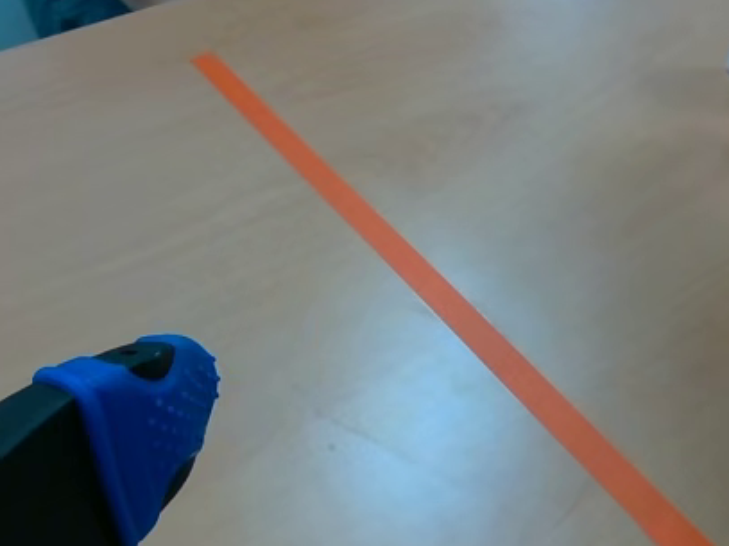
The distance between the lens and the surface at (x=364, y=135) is 0.482 m.
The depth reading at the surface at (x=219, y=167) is 0.466 m.
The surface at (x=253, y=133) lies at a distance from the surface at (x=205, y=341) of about 0.170 m.
